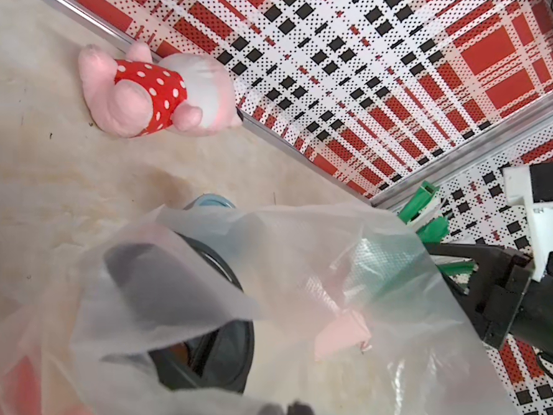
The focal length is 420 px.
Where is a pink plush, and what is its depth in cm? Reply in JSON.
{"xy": [145, 96], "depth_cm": 39.0}
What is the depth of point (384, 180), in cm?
94.1
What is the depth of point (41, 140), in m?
0.373
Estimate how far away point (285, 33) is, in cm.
62.2
